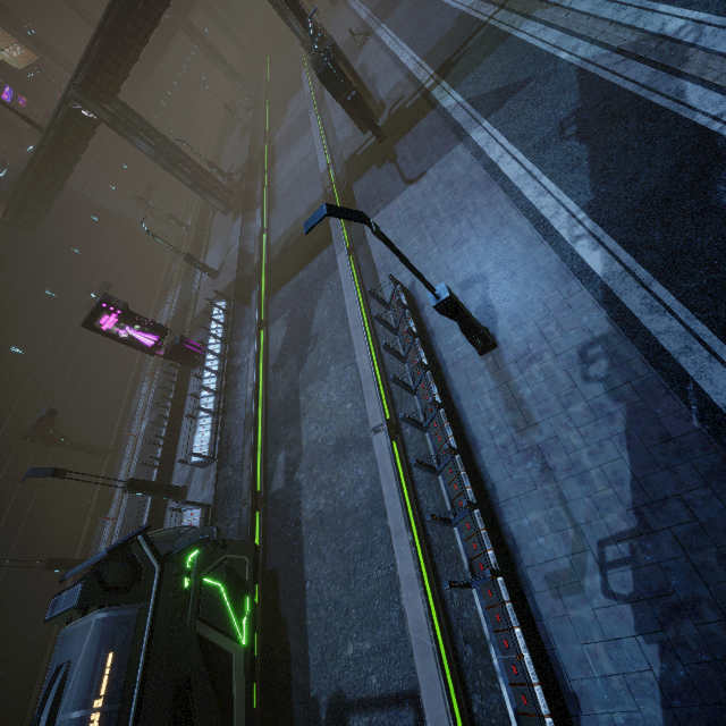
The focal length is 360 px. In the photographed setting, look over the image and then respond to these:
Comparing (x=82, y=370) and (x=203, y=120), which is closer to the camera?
(x=82, y=370)

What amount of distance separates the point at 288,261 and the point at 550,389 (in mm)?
18213

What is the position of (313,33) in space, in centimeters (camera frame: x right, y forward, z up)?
(-282, 2077, 1885)

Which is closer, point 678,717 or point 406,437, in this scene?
point 678,717

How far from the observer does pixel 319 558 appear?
11.6 m

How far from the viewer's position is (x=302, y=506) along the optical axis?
1306 centimetres

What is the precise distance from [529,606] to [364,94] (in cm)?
2573

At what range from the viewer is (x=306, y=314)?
60.4 ft

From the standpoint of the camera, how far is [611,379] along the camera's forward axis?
740 cm

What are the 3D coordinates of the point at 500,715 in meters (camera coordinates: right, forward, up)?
(2.62, 6.89, -6.69)

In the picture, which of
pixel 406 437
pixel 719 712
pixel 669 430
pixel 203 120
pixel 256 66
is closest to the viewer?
pixel 719 712

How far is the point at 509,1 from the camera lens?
52.9 feet

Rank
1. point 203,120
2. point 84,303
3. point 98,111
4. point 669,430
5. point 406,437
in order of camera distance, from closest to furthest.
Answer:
1. point 669,430
2. point 406,437
3. point 98,111
4. point 84,303
5. point 203,120

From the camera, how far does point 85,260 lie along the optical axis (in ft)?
109

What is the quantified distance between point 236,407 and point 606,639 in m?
16.0

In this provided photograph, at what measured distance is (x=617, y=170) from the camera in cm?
927

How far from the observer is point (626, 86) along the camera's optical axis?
10.2 m

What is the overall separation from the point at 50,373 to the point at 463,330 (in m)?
30.4

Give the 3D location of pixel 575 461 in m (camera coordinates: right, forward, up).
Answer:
(4.23, 7.21, -1.95)

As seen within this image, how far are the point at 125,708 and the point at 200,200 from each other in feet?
153

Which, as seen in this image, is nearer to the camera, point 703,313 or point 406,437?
point 703,313

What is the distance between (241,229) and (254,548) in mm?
23528

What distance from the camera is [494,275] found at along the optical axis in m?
10.4
